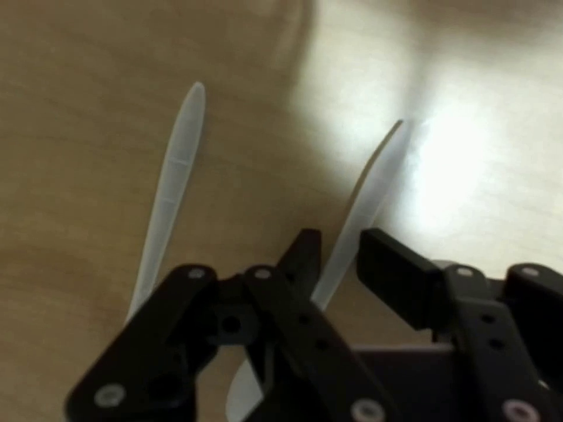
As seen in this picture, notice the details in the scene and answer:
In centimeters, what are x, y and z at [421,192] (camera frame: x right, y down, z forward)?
(5.5, -0.7, 17.2)

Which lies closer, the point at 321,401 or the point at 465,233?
the point at 321,401

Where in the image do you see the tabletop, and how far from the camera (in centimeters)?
(4, 175), 15.8 centimeters

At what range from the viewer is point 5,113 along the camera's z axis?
0.517 ft

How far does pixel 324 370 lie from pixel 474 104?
135mm

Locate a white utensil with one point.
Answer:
(373,193)

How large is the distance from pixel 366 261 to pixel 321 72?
0.245 ft

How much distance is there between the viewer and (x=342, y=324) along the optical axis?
9.6 cm

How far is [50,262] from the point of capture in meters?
0.16

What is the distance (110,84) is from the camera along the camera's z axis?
0.527ft

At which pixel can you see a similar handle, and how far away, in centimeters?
(173, 175), 16.3 centimeters

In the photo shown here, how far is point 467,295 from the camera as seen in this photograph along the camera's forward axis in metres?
0.11

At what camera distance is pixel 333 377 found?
3.08 inches

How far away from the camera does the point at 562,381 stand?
0.350ft

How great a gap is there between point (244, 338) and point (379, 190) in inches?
3.28

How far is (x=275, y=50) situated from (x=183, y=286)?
0.326 feet

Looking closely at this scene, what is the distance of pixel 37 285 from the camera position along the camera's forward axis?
161 mm

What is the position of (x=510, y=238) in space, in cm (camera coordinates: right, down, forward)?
(9.1, 1.1, 17.6)

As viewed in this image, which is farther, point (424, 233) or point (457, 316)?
point (424, 233)

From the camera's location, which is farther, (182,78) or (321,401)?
(182,78)
